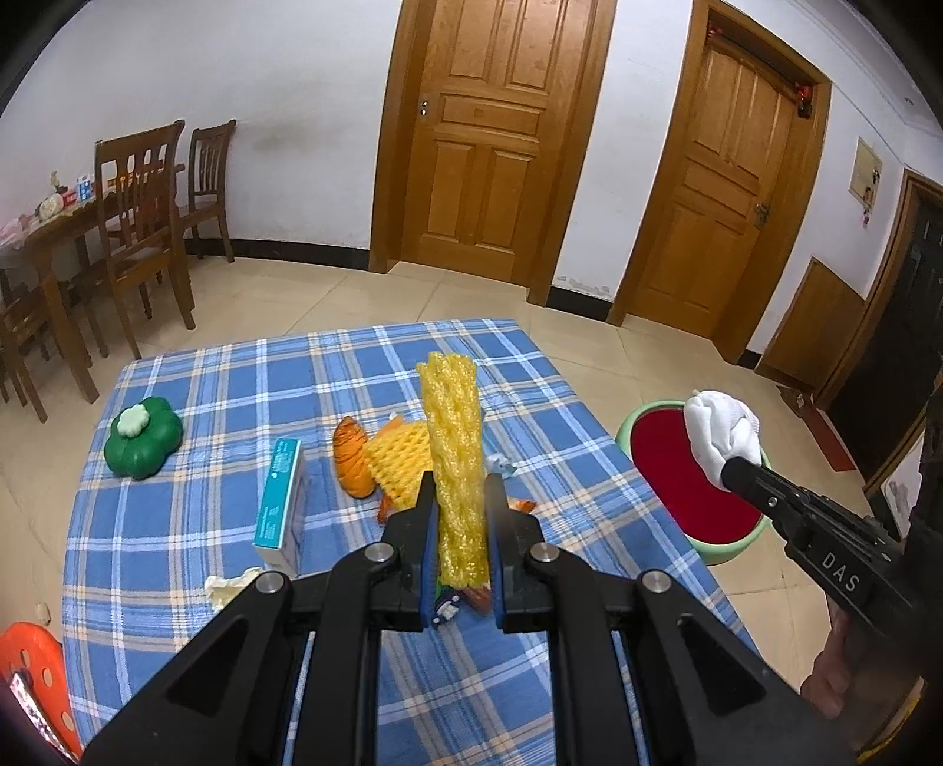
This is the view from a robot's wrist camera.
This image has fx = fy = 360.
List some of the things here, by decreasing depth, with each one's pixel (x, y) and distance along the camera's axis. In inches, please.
brown wooden door: [485, 254], 76.3 in
brown wooden chair: [209, 147], 53.5 in
orange croissant: [349, 438], 10.4 in
teal and white box: [278, 536], 7.2 in

